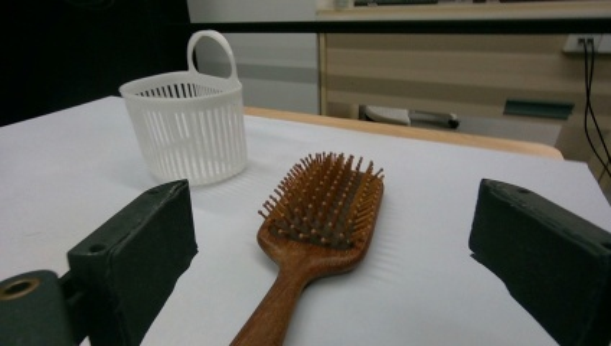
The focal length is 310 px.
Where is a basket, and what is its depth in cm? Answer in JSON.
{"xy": [185, 108], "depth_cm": 27.9}
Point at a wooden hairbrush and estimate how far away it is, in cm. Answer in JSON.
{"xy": [314, 234], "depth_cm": 21.9}
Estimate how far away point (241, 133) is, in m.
0.328
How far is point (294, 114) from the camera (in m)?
0.560
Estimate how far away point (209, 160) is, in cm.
31.6
